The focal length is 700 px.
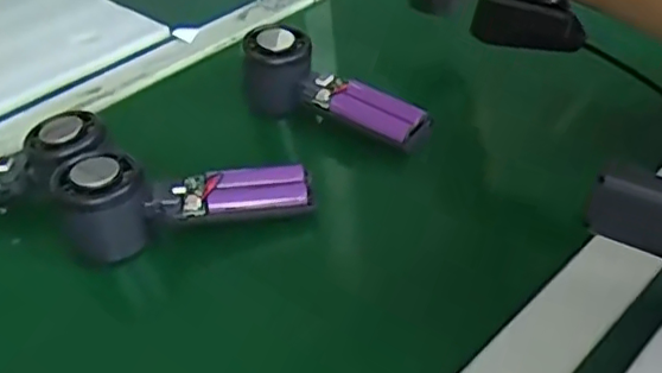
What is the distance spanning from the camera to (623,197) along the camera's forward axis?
37.5 centimetres

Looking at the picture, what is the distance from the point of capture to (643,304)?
366mm

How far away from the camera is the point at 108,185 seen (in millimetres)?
438

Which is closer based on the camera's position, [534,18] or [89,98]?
[534,18]

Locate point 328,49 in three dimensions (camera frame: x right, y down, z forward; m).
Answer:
(-0.003, -0.152, 0.778)

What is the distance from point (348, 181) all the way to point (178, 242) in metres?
0.16

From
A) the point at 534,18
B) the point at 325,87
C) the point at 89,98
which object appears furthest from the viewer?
the point at 89,98

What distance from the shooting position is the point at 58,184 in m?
0.43

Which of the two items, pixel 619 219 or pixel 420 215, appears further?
pixel 420 215

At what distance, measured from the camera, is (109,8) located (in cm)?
75.0

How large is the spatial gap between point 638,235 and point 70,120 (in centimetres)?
37.1

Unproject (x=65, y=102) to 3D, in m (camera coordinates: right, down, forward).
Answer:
(-0.229, -0.072, 0.607)

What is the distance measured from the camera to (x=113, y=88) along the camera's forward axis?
0.62 meters

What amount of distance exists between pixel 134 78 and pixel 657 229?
44.6 cm

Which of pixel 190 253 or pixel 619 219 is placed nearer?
pixel 619 219

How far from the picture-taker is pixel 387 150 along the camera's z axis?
51.5 cm

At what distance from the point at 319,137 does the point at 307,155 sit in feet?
0.12

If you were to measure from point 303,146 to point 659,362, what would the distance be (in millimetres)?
333

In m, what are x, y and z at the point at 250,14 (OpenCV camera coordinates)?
(-0.081, -0.174, 0.711)

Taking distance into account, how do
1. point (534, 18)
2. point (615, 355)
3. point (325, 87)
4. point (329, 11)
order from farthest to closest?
point (329, 11), point (325, 87), point (534, 18), point (615, 355)

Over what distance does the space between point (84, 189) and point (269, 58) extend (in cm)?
18.0

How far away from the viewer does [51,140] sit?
48.0cm

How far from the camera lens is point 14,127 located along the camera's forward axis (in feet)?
1.90
